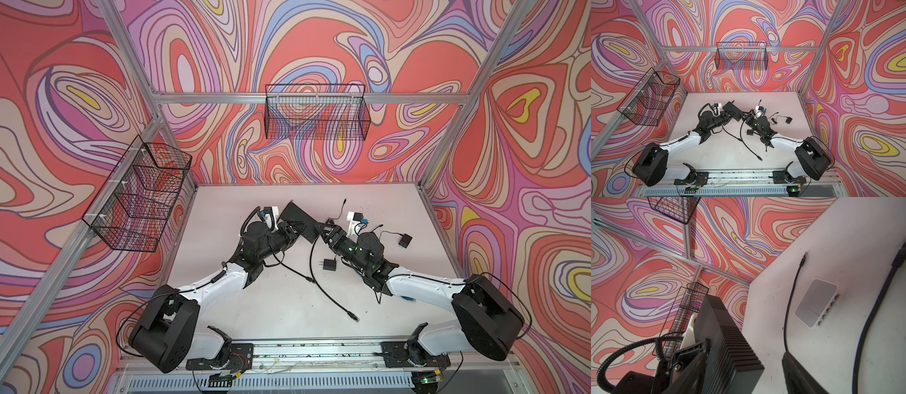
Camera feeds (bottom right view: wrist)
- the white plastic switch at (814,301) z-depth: 259 millimeters
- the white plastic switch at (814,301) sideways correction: 172 millimeters to the right
